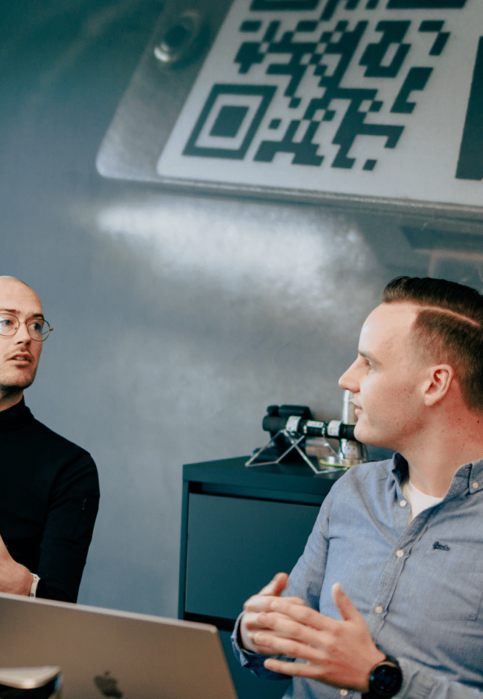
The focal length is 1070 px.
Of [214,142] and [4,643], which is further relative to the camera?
[214,142]

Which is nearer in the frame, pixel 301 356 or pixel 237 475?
pixel 237 475

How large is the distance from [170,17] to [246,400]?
4.31 ft

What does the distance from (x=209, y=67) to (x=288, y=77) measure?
30 centimetres

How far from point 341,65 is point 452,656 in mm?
2094

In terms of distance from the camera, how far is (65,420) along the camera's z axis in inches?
151

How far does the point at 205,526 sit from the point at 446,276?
40.2 inches

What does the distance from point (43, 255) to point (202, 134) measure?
0.75 metres

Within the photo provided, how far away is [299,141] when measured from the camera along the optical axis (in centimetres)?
343

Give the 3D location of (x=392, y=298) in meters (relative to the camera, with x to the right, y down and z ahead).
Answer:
(0.30, -0.10, 2.14)

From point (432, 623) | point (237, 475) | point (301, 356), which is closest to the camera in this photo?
point (432, 623)

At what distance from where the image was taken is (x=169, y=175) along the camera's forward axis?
3671 mm

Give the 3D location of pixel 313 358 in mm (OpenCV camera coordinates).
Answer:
(227, 31, 3403)

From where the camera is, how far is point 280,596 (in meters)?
1.66

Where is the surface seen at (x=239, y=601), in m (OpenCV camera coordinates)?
(0.00, 0.68, 2.85)

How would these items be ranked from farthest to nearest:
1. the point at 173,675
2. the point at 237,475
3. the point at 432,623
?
the point at 237,475 → the point at 432,623 → the point at 173,675

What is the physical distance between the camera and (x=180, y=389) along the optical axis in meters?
3.63

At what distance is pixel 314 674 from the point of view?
5.06 ft

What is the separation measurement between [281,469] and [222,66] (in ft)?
4.61

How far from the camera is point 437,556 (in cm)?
188

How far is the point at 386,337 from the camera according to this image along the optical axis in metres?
2.09

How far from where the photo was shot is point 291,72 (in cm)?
345
